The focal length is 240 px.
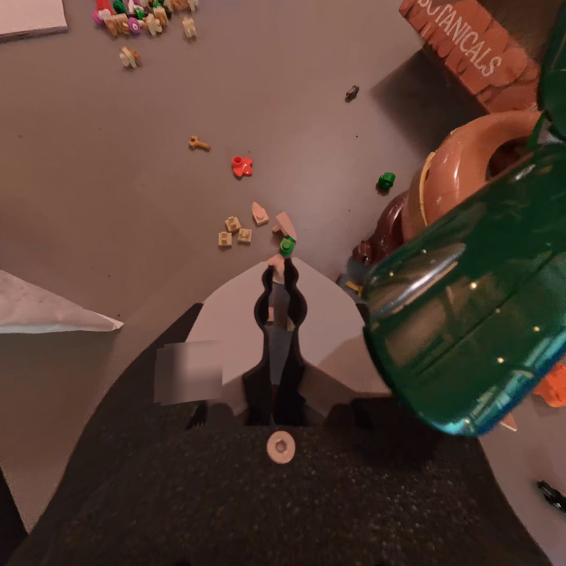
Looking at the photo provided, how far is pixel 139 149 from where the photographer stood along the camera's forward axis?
0.530 ft

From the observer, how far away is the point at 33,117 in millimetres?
161

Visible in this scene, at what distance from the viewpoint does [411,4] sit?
149 millimetres

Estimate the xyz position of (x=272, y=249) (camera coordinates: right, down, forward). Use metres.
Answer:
(-0.007, -0.021, 0.152)

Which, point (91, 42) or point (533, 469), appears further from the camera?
point (91, 42)

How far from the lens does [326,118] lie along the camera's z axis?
0.577ft

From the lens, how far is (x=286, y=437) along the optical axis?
0.168 ft

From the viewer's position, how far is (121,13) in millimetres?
182

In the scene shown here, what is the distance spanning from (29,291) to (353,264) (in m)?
0.158

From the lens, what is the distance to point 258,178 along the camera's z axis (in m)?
0.162

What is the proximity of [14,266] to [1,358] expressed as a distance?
5.2 centimetres

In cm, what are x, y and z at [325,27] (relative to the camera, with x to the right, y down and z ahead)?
(3.5, -21.0, 19.5)

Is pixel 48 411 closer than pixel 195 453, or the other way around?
pixel 195 453

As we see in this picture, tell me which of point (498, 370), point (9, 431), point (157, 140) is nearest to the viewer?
point (498, 370)

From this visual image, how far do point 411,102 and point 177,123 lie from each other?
0.177m

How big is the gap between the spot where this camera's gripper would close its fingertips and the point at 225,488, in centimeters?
11.1

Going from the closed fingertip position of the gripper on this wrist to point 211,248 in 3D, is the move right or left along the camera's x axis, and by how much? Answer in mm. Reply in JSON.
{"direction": "left", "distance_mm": 44}

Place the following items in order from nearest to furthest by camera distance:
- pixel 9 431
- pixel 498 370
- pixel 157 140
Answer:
pixel 498 370 → pixel 9 431 → pixel 157 140

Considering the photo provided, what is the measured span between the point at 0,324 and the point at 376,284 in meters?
0.105

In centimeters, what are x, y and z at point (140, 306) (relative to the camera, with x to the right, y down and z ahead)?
(-8.4, 1.4, 13.9)

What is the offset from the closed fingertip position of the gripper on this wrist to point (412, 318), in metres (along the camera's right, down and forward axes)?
(0.021, 0.016, -0.107)

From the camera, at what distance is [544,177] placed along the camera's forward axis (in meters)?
0.047

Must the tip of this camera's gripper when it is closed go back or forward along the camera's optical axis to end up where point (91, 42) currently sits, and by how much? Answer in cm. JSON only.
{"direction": "forward", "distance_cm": 3.4}

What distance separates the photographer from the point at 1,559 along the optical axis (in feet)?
0.361

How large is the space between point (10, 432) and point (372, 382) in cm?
18.0

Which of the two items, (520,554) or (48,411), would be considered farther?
(48,411)

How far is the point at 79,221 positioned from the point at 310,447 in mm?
181
